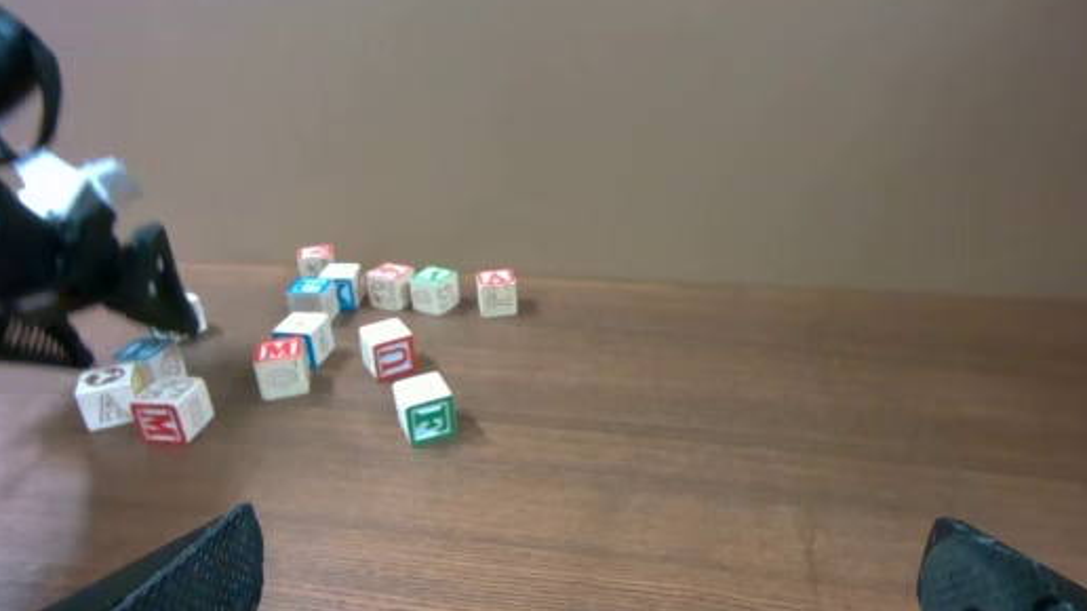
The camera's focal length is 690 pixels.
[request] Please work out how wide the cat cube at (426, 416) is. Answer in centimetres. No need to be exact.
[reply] 3 centimeters
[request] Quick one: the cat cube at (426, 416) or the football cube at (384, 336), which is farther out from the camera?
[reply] The football cube
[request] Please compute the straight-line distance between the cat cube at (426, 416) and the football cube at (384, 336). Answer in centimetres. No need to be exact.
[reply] 9 centimeters
